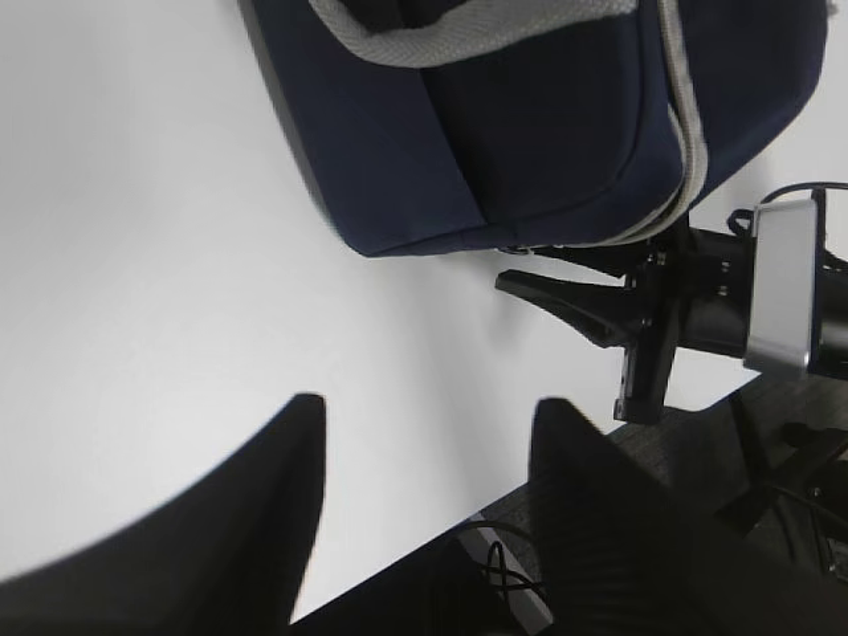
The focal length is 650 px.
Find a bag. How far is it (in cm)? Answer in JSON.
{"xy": [464, 125], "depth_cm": 22.8}
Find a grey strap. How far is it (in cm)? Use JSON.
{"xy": [478, 27], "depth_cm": 19.5}
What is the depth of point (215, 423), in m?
0.338
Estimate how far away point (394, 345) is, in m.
0.385
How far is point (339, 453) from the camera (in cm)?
37.1
